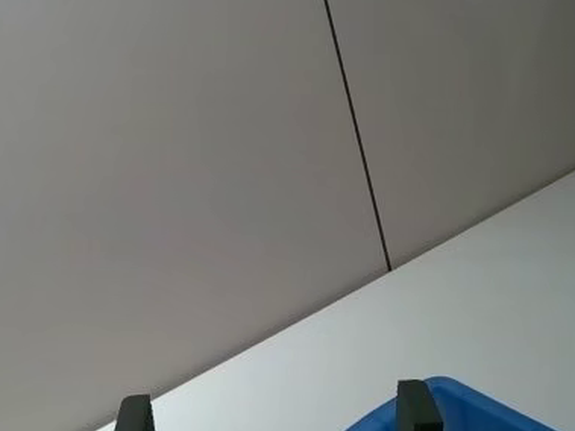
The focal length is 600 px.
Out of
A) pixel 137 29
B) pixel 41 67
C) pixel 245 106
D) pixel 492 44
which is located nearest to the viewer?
pixel 41 67

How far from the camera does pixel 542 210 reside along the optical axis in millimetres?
702

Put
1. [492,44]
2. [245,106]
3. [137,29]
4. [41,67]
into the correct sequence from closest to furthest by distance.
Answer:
[41,67]
[137,29]
[245,106]
[492,44]

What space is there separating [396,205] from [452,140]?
0.336 ft

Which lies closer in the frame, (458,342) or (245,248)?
(458,342)

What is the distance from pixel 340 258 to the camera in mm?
636

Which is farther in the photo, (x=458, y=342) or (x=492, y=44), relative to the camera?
(x=492, y=44)

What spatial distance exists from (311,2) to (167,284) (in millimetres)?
298

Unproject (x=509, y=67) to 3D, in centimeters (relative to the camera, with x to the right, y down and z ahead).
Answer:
(25.6, -17.2, 71.0)

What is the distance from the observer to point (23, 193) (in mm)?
460

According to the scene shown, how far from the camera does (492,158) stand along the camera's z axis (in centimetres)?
72.5

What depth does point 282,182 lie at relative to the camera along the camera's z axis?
584mm

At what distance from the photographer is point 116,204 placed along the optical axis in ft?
1.64

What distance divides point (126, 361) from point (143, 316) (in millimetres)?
43

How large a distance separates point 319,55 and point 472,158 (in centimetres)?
24.0

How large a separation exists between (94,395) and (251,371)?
13.9 centimetres

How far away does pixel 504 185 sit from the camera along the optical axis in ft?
2.44

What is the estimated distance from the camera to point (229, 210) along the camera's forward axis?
0.56m

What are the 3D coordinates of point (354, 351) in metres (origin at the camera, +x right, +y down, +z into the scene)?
(0.057, 0.118, 0.529)

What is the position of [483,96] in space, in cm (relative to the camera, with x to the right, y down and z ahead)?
(22.3, -13.6, 69.9)

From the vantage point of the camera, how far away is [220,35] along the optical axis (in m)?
0.53

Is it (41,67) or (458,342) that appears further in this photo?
(458,342)

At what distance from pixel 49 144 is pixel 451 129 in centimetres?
43.5
